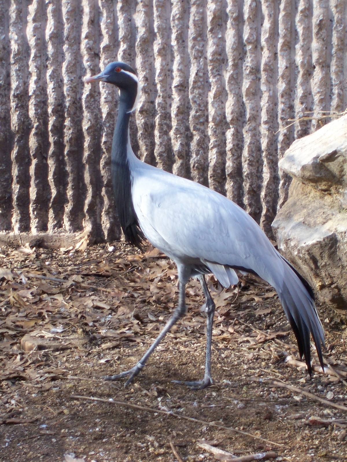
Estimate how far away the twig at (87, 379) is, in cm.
609.4
